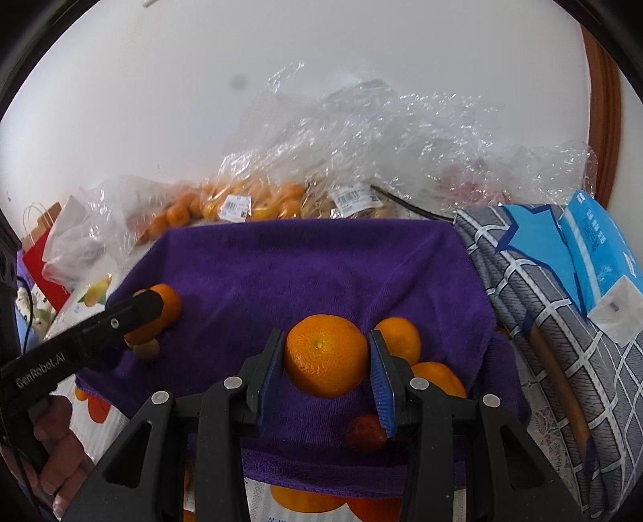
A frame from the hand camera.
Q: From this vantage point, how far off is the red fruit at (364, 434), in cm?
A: Approximately 10.4 cm
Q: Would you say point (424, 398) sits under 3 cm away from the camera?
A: No
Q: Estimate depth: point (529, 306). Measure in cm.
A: Approximately 12.6 cm
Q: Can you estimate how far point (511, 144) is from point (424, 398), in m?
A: Approximately 0.419 m
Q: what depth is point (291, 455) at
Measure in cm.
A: Approximately 11.3 cm
